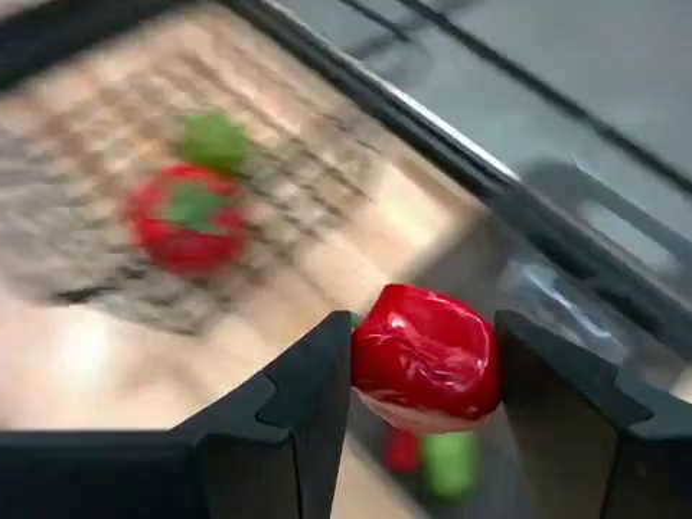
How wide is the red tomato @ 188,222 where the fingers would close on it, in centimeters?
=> 5.9 cm
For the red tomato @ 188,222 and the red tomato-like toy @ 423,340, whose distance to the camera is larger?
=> the red tomato
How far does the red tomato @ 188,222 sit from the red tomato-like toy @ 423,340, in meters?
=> 0.218 m
